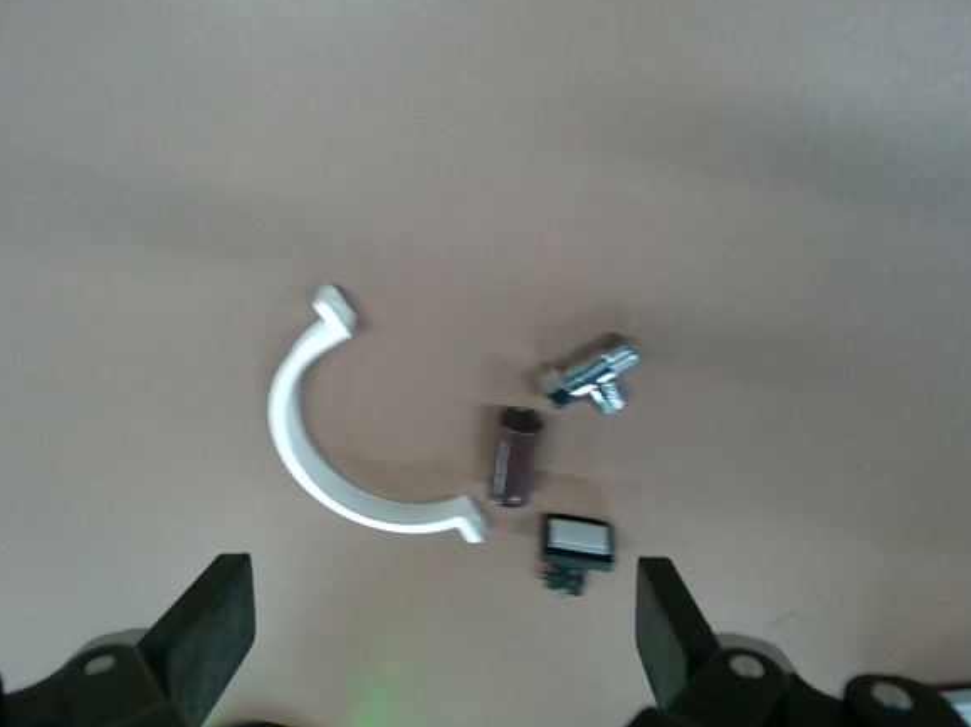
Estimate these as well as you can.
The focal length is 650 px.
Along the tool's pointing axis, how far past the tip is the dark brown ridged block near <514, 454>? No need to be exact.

roughly 25cm

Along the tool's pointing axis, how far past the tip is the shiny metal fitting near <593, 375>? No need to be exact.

roughly 23cm

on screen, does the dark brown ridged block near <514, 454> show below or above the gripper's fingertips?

above

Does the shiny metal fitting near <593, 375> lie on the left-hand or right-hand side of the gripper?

right

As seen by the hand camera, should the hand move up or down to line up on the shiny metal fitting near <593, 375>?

up

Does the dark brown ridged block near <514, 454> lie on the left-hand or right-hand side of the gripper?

right

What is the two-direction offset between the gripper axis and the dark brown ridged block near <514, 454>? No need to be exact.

right: 3cm, then down: 3cm

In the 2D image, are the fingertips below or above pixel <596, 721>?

above

